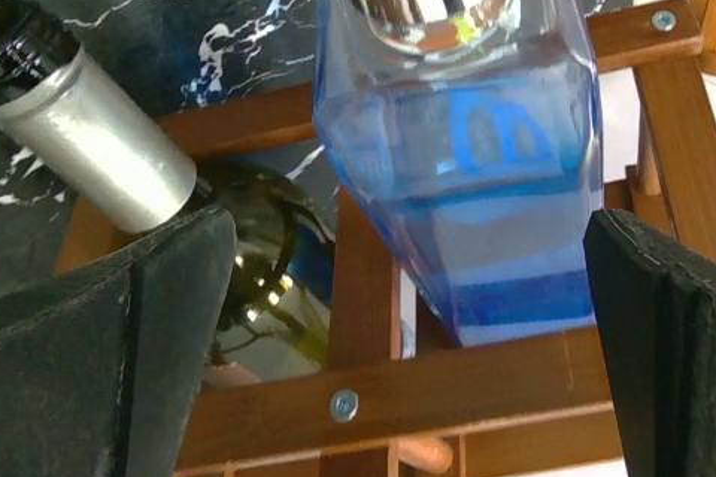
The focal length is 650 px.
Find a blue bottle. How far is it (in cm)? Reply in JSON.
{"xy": [467, 184], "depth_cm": 14.8}
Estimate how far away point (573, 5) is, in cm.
14.3
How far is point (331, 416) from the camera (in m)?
0.169
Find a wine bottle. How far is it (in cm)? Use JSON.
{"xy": [117, 151], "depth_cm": 16.4}
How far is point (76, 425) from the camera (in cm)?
8.4
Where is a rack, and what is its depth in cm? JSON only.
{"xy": [683, 137], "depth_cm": 20.2}
